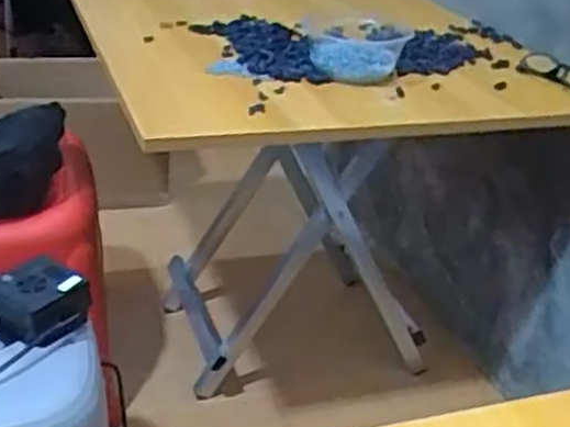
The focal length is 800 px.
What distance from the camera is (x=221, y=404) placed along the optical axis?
117.3 centimetres

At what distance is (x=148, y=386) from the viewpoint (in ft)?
3.939

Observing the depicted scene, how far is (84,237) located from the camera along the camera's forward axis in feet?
3.390

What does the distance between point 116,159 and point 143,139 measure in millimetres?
877

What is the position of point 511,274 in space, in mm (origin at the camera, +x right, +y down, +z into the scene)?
(363, 99, 1309)

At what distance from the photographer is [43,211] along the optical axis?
100.6 cm

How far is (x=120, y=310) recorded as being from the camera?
4.425 feet

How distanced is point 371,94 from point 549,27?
485mm

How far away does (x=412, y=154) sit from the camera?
1.493 m

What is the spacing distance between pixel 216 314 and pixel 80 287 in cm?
62.4

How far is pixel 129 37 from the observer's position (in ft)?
3.522

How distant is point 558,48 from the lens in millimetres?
1234

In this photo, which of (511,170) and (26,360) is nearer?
(26,360)

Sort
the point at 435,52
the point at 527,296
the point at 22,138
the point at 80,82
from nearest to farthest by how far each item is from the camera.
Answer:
the point at 22,138
the point at 435,52
the point at 527,296
the point at 80,82

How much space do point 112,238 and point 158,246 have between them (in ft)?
0.325

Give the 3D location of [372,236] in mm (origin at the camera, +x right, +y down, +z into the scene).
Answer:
(181, 47, 1668)

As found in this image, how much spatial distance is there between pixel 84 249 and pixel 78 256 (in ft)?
0.036

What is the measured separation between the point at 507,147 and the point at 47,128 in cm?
71.8

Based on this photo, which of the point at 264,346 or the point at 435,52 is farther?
the point at 264,346

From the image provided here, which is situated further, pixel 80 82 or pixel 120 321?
pixel 80 82

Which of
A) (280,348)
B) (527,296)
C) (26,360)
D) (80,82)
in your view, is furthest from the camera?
(80,82)

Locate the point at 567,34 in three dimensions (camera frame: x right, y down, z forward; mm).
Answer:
(425, -270, 1226)

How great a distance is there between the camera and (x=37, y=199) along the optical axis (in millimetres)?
1038
